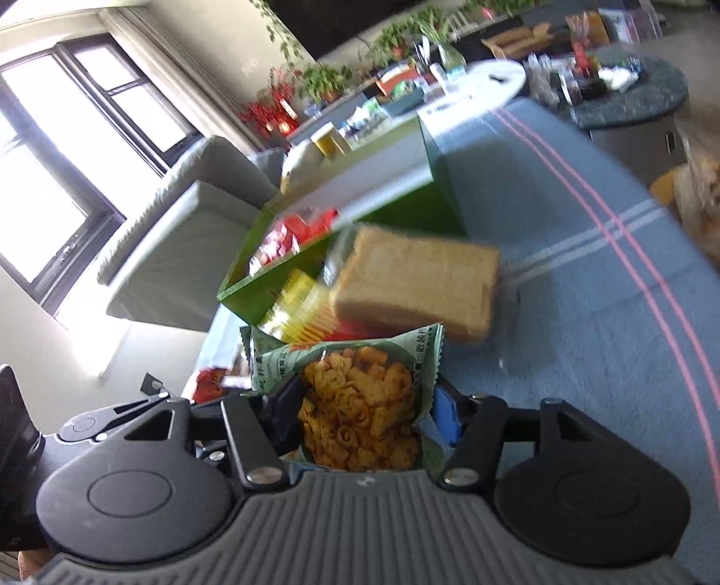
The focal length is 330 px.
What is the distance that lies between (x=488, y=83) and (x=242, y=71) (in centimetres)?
211.3

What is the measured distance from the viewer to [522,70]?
2.303 feet

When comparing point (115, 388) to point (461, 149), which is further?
point (115, 388)

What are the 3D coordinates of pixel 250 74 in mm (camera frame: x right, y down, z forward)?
(-863, -1719, 2020)

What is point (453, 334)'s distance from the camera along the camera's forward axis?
0.616 feet

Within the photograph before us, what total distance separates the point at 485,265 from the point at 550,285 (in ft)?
0.154

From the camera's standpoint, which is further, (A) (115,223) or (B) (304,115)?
(B) (304,115)

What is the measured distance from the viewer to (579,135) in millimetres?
262

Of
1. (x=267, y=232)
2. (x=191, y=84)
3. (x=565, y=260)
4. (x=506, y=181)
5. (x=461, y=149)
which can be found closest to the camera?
(x=565, y=260)

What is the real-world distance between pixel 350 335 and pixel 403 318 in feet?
0.130

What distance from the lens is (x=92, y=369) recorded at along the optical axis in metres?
0.866

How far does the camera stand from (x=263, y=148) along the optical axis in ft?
7.267

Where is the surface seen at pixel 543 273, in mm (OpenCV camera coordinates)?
(123, -18, 205)

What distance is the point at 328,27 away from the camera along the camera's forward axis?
5.828ft

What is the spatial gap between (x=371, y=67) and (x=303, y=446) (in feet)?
8.408

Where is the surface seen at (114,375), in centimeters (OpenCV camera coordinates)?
(-89.7, 27.3, 93.7)

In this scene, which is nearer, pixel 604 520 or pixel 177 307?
pixel 604 520

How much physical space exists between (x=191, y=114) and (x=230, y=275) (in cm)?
221.1

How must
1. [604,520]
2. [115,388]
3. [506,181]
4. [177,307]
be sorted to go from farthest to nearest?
1. [115,388]
2. [177,307]
3. [506,181]
4. [604,520]

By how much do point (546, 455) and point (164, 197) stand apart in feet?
2.633

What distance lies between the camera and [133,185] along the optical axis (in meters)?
1.438

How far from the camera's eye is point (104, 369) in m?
0.897

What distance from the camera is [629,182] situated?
19.2 cm
